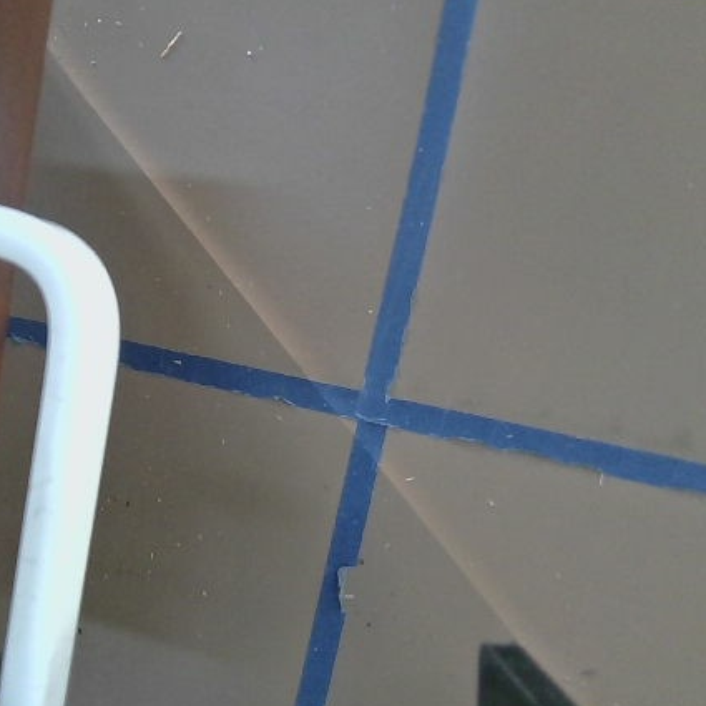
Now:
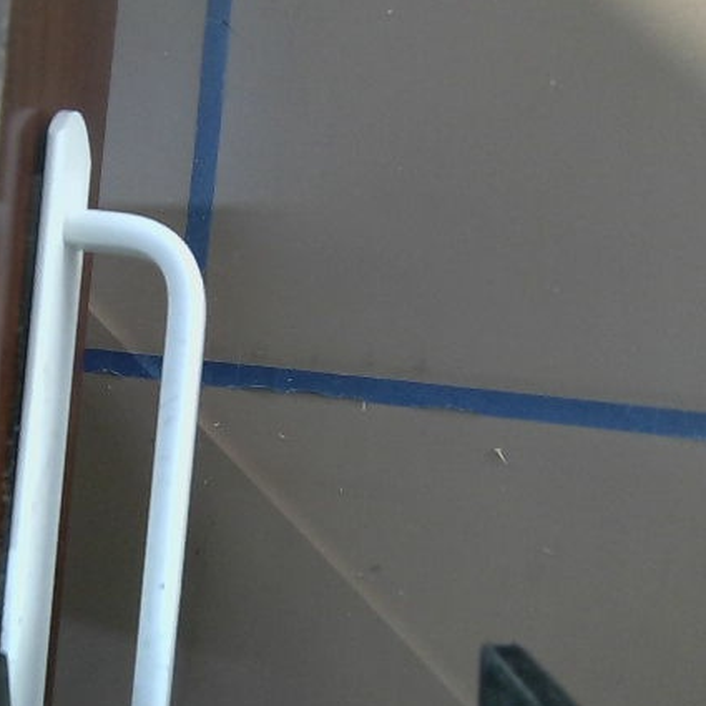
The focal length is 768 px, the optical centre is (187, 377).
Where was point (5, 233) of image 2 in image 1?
moved
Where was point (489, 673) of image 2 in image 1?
on the gripper
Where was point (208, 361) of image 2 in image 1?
[405, 401]
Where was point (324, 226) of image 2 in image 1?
[579, 251]
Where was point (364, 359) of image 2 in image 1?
[610, 423]
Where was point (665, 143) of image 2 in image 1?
out of view
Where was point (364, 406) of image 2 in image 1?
[602, 479]
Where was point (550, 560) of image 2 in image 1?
out of view
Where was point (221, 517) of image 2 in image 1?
[403, 588]
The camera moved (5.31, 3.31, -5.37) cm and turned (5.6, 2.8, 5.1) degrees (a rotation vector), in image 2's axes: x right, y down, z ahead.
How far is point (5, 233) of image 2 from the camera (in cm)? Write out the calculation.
In image 1: it moved, so can't triangulate
Estimated depth ~ 13.8 cm
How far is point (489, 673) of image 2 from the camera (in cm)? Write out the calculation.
In image 1: it moves with the camera, so can't triangulate
Estimated depth ~ 14.0 cm
